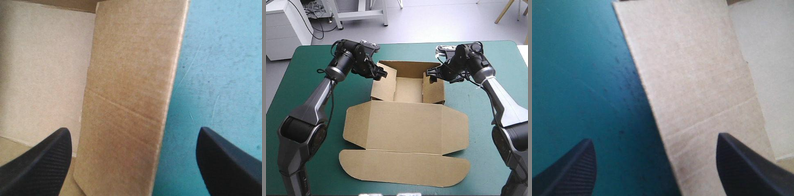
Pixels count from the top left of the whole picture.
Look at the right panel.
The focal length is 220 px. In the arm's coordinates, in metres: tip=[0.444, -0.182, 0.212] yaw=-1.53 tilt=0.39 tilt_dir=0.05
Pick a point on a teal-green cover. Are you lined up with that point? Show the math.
Teal-green cover: at (567, 66)
Going straight down, the gripper lands at: (655, 125)
Gap right in the image ~ -0.100 m
Gap up in the image ~ 0.071 m
Image right, in the arm's axes = (cos(yaw), sin(yaw)) = (cos(-1.53), sin(-1.53)) = (0.041, -0.999)
Image up, in the arm's axes = (-sin(yaw), cos(yaw)) = (0.999, 0.041)
Move = gap right * image right + gap up * image up = -0.100 * (0.041, -0.999) + 0.071 * (0.999, 0.041) = (0.067, 0.103) m
Target = tip + move = (0.444, -0.182) + (0.067, 0.103) = (0.511, -0.079) m
Length of the move = sqrt(0.067**2 + 0.103**2) = 0.123 m
Lined up (within 0.02 m)? 0.123 >= 0.02, so no
